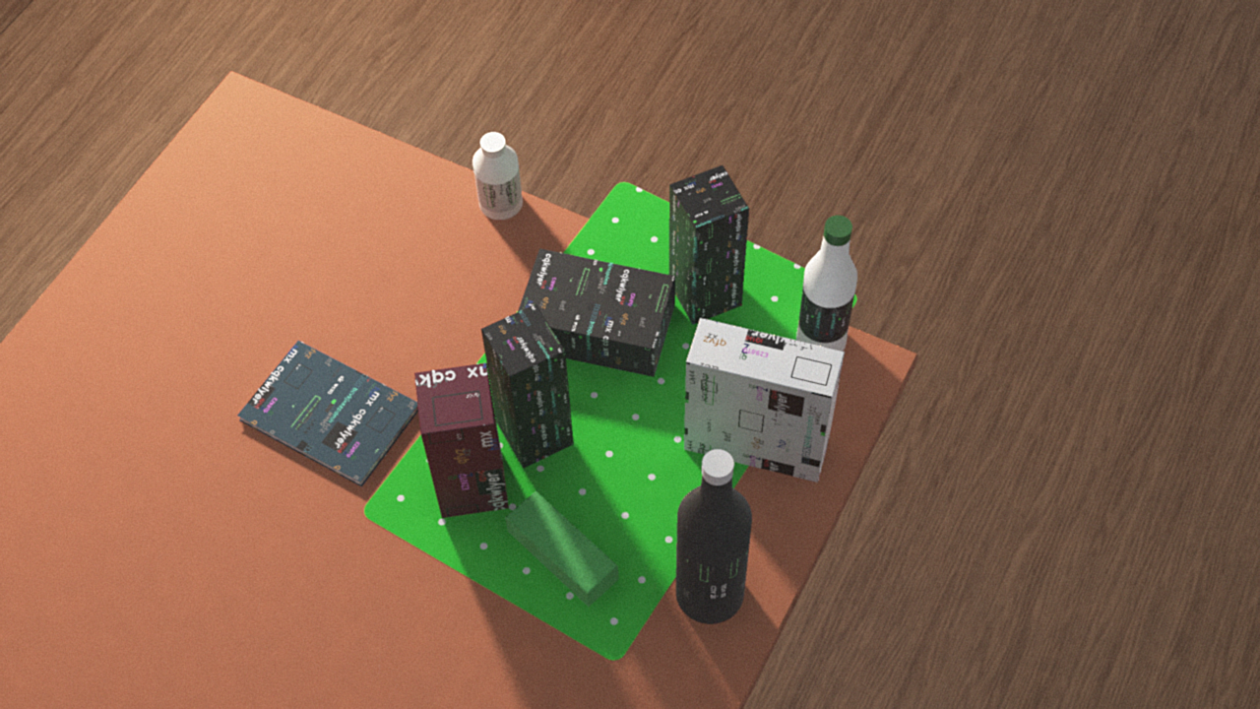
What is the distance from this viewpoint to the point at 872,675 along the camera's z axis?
271.4 centimetres

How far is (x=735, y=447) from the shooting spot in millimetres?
1886

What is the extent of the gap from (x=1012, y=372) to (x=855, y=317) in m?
0.302

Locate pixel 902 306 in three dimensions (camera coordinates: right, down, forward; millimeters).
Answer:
(509, -89, 3096)

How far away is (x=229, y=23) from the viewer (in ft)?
11.491

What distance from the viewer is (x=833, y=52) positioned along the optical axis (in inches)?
135.14

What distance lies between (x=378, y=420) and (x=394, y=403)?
0.029 meters

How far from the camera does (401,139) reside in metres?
3.328

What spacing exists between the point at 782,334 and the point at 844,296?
5.90 inches

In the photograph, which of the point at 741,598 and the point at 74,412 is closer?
the point at 741,598

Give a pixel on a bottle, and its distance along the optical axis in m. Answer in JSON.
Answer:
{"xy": [713, 544], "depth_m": 1.648}

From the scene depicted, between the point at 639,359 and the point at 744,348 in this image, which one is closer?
the point at 744,348

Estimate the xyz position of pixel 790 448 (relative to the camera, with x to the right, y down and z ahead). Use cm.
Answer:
(18.0, 10.5, 185.2)

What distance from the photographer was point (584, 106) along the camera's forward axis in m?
3.366

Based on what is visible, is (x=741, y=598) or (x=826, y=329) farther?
(x=826, y=329)

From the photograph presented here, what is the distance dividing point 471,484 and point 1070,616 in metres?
1.339

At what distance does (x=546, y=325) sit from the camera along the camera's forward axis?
1.774 m

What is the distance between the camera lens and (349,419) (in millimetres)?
1940
